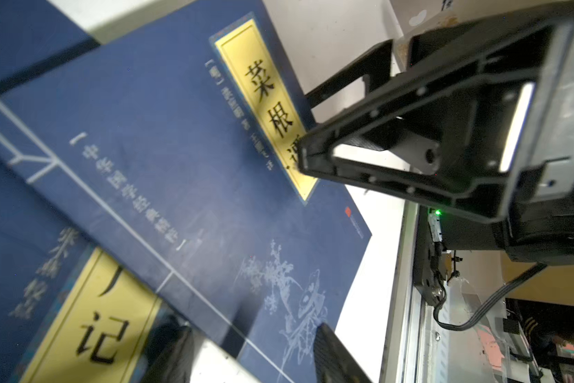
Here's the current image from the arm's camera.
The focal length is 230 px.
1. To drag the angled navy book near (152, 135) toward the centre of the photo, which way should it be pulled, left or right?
right
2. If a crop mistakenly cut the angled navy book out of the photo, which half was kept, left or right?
right
